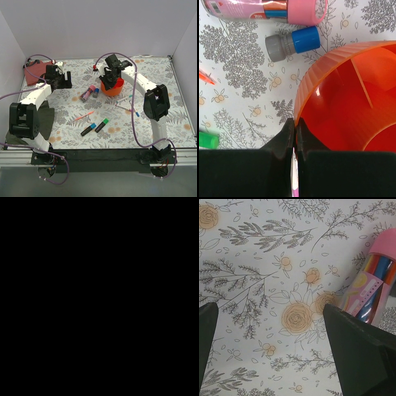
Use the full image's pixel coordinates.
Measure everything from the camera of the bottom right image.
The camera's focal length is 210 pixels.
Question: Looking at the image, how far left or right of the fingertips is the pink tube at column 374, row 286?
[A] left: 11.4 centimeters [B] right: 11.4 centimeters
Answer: [B] right: 11.4 centimeters

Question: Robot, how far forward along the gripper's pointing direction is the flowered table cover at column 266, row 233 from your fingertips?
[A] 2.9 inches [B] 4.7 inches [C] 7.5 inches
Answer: [B] 4.7 inches

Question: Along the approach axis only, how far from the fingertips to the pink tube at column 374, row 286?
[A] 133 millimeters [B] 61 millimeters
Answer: [B] 61 millimeters

